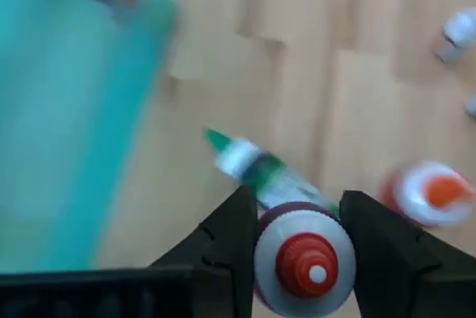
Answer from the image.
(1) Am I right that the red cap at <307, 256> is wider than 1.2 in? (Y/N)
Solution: N
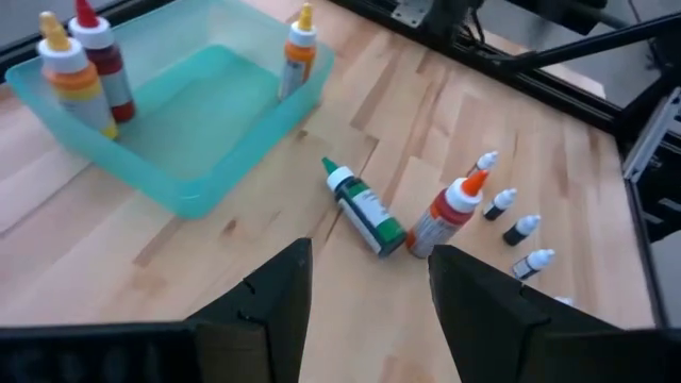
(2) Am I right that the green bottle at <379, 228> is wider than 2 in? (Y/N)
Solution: N
